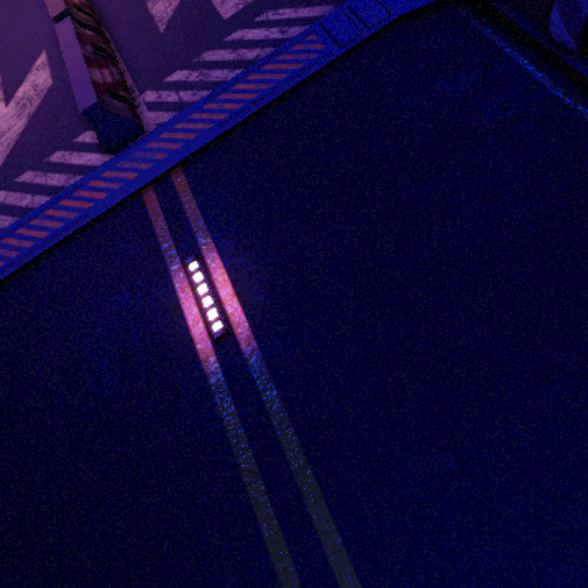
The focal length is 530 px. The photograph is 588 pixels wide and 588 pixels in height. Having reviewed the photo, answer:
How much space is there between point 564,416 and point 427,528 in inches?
58.5

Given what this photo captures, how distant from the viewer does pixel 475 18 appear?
20.6ft

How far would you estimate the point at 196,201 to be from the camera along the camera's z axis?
7.05 metres

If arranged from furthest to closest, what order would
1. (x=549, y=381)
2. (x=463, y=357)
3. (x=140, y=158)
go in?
(x=140, y=158) > (x=463, y=357) > (x=549, y=381)

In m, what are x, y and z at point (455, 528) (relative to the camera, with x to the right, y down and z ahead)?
(1.36, 1.91, 4.51)

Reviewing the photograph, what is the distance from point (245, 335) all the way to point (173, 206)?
2308 millimetres

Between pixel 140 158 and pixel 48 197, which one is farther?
pixel 48 197

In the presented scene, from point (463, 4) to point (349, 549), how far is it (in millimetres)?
6522

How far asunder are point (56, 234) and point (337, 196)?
166 inches

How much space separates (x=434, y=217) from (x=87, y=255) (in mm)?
4740

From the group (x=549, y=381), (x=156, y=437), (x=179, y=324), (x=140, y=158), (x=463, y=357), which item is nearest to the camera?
(x=549, y=381)

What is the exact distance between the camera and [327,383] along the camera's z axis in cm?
540

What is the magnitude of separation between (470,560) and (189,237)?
4680 millimetres

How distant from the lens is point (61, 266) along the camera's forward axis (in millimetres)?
7587

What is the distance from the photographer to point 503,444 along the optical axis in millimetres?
4557

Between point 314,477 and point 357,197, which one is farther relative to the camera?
point 357,197

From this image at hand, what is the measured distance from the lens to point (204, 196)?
702 cm

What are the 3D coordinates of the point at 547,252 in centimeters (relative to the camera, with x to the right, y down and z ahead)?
(249, -42, 493)

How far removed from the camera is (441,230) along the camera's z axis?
5465 mm

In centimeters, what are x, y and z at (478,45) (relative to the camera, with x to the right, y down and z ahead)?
(233, -315, 612)

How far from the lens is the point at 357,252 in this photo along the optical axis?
5790mm

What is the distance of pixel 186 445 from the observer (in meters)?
5.81

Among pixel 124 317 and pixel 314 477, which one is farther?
pixel 124 317
